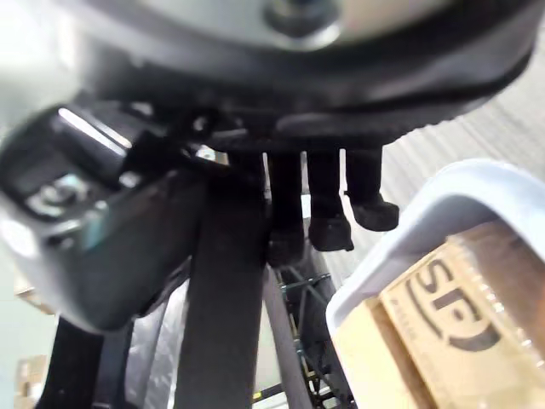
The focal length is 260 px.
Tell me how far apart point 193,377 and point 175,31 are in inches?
3.00

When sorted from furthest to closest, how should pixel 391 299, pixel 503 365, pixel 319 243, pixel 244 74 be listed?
pixel 391 299, pixel 503 365, pixel 319 243, pixel 244 74

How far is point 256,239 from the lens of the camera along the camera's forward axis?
0.081m

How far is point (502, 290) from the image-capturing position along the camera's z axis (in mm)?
177

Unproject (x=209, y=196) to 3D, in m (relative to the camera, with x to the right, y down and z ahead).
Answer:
(-0.020, -0.004, 0.075)

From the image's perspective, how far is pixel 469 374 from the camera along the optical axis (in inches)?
8.28

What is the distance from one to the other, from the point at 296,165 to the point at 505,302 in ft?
0.598

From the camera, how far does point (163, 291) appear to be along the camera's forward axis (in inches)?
2.67

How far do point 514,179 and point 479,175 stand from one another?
1.8 cm

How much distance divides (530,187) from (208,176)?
0.618ft

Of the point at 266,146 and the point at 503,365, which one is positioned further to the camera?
the point at 503,365

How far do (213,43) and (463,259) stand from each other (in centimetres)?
21.9

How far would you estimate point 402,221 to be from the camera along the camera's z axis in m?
0.238

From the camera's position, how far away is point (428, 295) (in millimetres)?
231

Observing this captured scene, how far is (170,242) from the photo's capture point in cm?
6.3

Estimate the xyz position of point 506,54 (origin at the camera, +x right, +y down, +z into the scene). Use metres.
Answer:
(0.041, -0.028, 0.046)

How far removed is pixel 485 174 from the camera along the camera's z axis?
0.171 metres

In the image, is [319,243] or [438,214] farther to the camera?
[438,214]

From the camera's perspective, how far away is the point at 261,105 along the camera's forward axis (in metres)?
0.052

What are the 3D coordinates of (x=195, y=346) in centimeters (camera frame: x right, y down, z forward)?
(-2.2, 3.5, 6.8)

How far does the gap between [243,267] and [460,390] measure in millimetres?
260

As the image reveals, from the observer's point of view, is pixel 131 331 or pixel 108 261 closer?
pixel 108 261

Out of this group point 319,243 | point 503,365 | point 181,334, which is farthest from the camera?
point 503,365
